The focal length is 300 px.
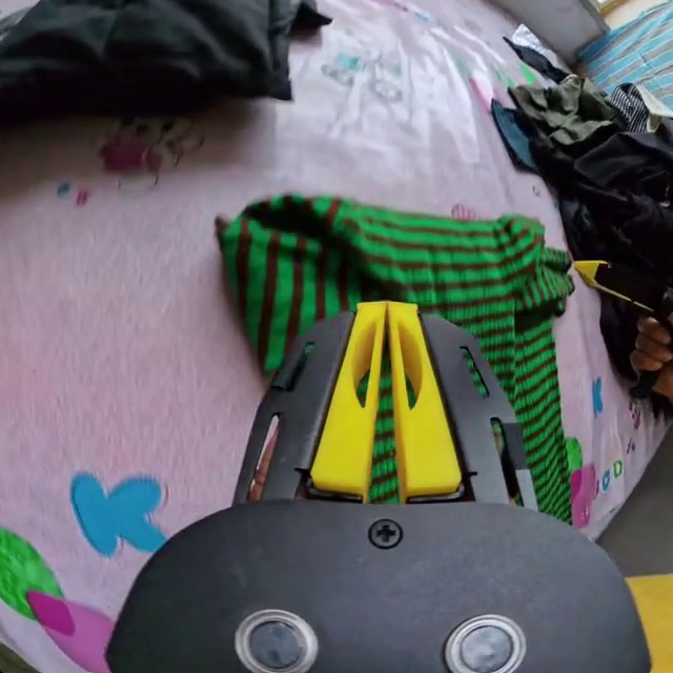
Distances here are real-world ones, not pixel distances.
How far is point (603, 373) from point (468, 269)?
474 millimetres

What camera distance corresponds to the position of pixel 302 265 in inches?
9.16

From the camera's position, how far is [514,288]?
0.311m

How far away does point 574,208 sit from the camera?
453mm

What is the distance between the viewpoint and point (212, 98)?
22.8cm

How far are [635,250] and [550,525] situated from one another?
0.724m

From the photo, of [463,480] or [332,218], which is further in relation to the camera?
[332,218]

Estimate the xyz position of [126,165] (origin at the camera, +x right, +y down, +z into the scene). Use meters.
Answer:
(-0.213, -0.158, 0.223)

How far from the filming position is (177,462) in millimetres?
216

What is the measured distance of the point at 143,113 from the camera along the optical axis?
0.739 feet

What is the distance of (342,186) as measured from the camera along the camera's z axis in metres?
0.299

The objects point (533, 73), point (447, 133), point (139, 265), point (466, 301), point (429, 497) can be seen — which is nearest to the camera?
point (429, 497)

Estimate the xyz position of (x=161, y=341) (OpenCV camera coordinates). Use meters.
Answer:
(-0.144, 0.006, 0.224)

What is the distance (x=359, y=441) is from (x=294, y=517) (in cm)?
2.7

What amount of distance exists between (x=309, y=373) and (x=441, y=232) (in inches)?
10.14

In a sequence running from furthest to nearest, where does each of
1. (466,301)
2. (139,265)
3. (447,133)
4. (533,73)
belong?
(533,73) > (447,133) > (466,301) > (139,265)

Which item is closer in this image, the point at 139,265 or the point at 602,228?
the point at 139,265

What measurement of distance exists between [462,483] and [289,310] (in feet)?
0.605

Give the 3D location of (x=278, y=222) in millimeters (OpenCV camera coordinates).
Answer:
(-51, -95, 237)

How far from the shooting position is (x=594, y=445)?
0.412m

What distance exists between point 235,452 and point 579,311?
0.592m

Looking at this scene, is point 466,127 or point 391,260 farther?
point 466,127

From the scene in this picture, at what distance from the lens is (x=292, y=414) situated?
0.080 m
